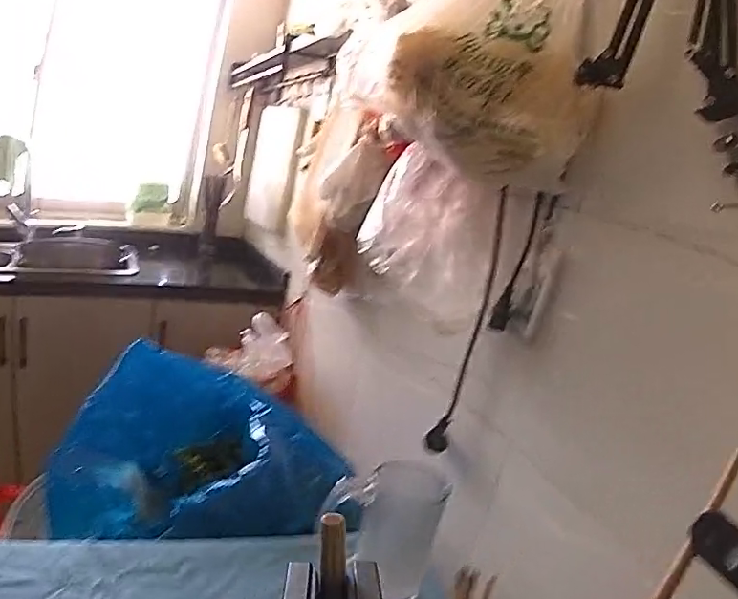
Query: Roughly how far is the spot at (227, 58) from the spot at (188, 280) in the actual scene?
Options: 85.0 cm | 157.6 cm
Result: 85.0 cm
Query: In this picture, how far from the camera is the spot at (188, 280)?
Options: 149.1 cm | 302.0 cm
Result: 149.1 cm
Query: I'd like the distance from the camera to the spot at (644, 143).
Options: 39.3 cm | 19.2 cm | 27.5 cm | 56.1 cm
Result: 56.1 cm
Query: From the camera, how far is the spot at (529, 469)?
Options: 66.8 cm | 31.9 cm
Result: 66.8 cm
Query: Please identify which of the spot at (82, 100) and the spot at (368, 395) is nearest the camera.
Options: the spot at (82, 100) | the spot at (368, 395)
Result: the spot at (368, 395)
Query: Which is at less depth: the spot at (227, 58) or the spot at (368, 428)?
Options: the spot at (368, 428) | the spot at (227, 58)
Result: the spot at (368, 428)
